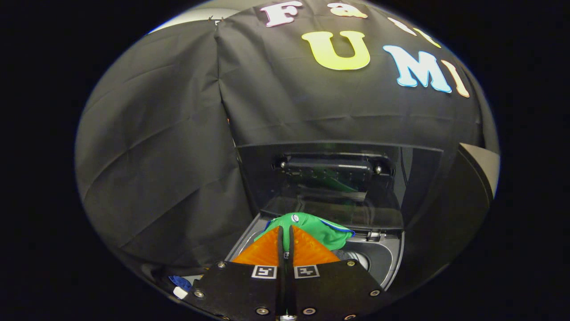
Comparing pixel (262, 111) and the wrinkled black cloth wall seen at (169, 147), the smaller distance from the camera belongs to the wrinkled black cloth wall seen at (169, 147).
From the lens, pixel (358, 94) is about 55.1 cm away.
Between pixel (346, 63) and the wrinkled black cloth wall seen at (169, 147), the distance is 91.5 cm.
In this image, the depth of pixel (382, 77) is roughly 45.5 cm.
Seen from the camera, pixel (223, 146) lies at a depth of 64.4 cm.
The distance from the camera to pixel (214, 208) is 64.6 cm.
The depth of pixel (371, 122) is 59.0 cm.
